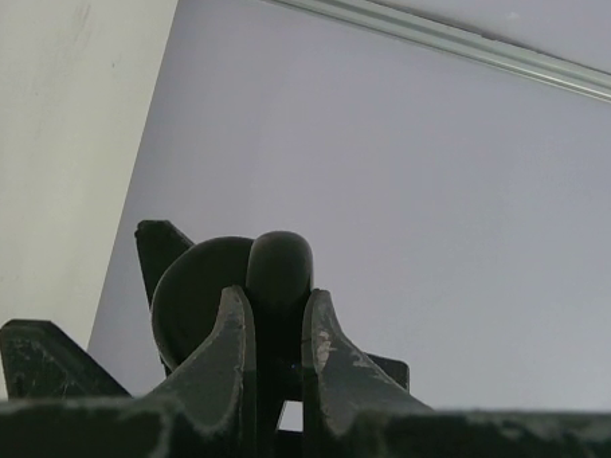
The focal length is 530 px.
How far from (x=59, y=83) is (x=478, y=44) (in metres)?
0.607

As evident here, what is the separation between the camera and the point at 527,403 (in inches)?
31.47

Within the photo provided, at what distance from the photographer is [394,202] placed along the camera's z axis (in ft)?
2.554

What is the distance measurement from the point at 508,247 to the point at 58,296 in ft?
2.039

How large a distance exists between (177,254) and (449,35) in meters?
0.696

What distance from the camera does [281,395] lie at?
132mm

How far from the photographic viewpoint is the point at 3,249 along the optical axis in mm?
364

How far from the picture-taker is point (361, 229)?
2.538 ft

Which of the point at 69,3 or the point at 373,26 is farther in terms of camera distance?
the point at 373,26

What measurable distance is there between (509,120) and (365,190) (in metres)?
0.245

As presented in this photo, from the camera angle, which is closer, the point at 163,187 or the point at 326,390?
the point at 326,390

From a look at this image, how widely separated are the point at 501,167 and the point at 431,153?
110mm

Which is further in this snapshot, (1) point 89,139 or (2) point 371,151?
(2) point 371,151

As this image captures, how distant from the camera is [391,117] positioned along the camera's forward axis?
0.778 m

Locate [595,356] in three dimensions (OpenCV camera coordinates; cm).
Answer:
(44.6, 19.6, 81.0)

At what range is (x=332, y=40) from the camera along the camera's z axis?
76.9 cm

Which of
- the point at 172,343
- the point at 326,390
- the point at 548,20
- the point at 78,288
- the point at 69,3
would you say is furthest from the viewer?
the point at 548,20

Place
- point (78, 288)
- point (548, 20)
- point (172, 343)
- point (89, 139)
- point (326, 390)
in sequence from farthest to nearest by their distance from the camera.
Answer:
point (548, 20) → point (78, 288) → point (89, 139) → point (172, 343) → point (326, 390)

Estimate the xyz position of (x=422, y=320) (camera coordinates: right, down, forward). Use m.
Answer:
(0.173, 0.136, 0.783)

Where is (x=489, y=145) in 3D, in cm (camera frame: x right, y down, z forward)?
(27.6, -12.5, 79.3)

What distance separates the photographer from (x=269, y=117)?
76.0cm

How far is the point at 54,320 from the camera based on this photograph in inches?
20.22

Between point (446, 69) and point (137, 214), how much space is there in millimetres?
502
